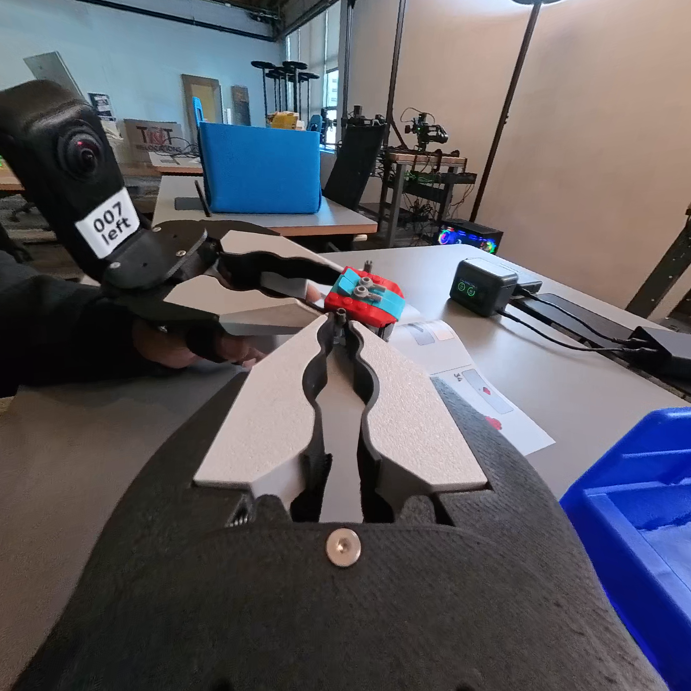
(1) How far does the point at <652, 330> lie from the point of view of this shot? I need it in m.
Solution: 0.36 meters
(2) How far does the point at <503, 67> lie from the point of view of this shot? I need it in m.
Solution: 2.53 meters
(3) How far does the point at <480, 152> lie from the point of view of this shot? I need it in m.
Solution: 2.88 meters
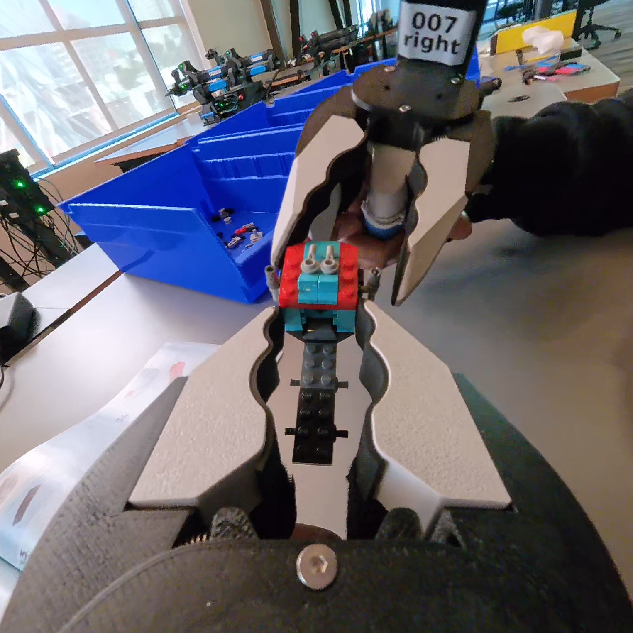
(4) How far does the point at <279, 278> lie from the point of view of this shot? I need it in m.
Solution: 0.14 meters
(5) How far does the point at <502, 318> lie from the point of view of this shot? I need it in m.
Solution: 0.24 meters
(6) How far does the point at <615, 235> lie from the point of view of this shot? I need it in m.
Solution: 0.28 meters
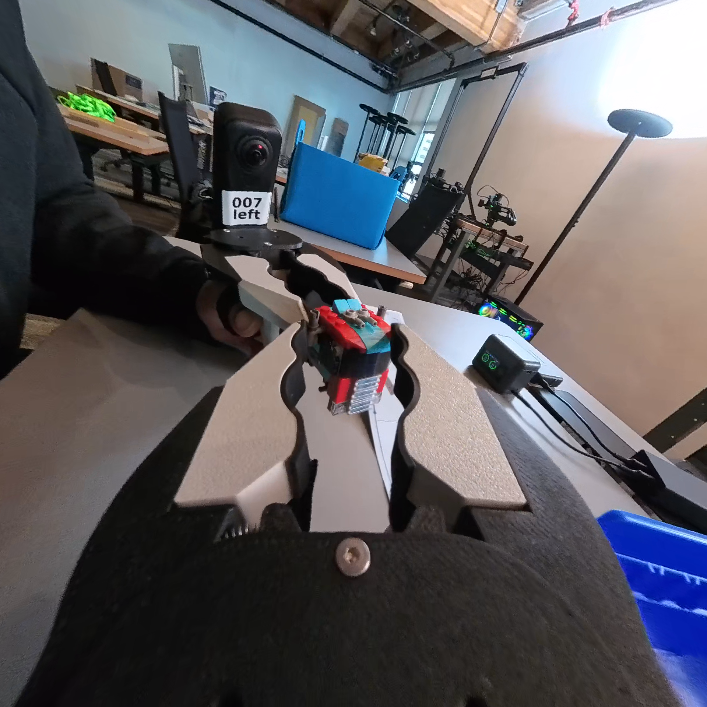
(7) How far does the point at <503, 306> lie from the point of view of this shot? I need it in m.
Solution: 2.45 meters
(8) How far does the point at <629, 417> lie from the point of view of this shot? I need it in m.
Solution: 2.15 meters
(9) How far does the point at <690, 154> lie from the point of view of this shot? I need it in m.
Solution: 2.04 meters
